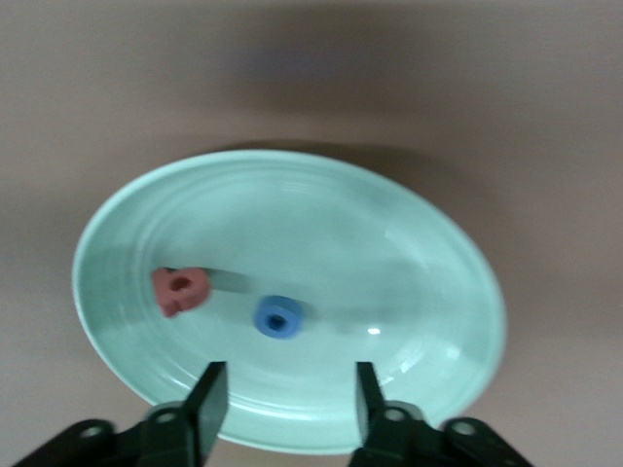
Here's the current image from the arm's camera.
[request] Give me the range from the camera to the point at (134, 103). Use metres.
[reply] About 0.148 m from the camera.
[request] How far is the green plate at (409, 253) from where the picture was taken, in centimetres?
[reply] It's about 16.9 cm away.
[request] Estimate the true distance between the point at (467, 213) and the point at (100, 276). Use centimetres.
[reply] Roughly 16.8 cm.
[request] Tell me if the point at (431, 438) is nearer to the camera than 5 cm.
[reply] no
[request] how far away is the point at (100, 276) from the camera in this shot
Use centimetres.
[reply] Approximately 17.3 cm.
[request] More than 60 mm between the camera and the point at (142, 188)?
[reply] yes
